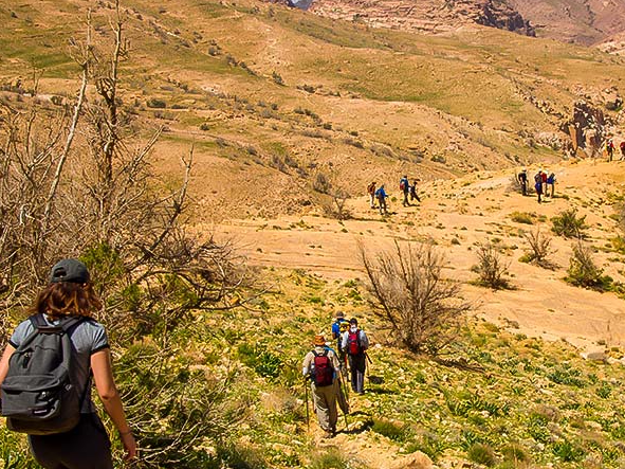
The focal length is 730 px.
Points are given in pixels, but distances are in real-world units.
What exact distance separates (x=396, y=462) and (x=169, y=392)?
10.3 feet

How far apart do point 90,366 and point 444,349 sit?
1193cm

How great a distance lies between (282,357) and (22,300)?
5.75 m

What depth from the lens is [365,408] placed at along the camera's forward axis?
11.0 m

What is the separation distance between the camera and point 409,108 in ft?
217

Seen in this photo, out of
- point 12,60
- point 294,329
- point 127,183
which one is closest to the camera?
point 127,183

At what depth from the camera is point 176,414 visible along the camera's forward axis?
25.0 feet

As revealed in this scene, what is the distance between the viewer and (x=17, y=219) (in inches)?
300

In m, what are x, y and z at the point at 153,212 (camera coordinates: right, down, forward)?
(-1.90, -0.27, 9.30)

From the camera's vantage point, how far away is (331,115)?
2427 inches

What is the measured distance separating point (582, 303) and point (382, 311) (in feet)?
28.0

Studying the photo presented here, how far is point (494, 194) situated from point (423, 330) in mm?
18011

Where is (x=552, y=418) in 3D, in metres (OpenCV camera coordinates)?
(4.01, 3.09, 11.67)

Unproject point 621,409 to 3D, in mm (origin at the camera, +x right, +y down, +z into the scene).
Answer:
(5888, 3350, 13141)

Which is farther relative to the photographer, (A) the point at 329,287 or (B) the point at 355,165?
(B) the point at 355,165

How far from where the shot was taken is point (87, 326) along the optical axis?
444 centimetres

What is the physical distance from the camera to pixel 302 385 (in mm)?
11250

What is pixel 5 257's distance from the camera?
7.32 metres

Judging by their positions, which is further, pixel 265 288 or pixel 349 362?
pixel 265 288

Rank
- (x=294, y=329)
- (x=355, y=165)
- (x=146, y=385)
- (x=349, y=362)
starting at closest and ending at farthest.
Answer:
(x=146, y=385) < (x=349, y=362) < (x=294, y=329) < (x=355, y=165)

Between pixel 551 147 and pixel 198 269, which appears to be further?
pixel 551 147

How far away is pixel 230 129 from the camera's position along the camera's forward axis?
4753 centimetres

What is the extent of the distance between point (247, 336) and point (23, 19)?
70.6 m
